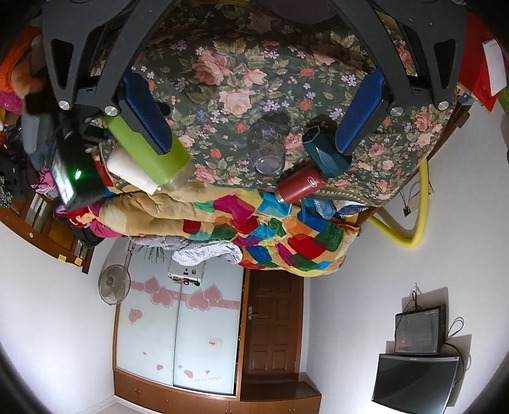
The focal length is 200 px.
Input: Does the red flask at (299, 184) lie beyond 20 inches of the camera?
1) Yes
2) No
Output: 2
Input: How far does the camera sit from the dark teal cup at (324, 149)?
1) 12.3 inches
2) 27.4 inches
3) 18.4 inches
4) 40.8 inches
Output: 1
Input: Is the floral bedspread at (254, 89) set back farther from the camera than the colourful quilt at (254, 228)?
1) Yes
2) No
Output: 2
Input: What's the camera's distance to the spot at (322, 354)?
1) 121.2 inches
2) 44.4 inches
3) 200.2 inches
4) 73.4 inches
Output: 4
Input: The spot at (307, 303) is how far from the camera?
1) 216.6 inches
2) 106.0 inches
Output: 2
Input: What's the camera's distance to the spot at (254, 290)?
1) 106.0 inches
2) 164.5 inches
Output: 1
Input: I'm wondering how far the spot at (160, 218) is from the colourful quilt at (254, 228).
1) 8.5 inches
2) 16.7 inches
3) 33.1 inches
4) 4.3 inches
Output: 2
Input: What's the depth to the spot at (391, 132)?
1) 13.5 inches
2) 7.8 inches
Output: 1
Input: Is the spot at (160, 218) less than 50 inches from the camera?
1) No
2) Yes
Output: 2
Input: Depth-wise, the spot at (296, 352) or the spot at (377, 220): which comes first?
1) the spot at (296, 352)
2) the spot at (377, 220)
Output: 2
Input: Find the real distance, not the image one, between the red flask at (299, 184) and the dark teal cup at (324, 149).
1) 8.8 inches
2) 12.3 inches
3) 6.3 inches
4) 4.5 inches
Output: 4
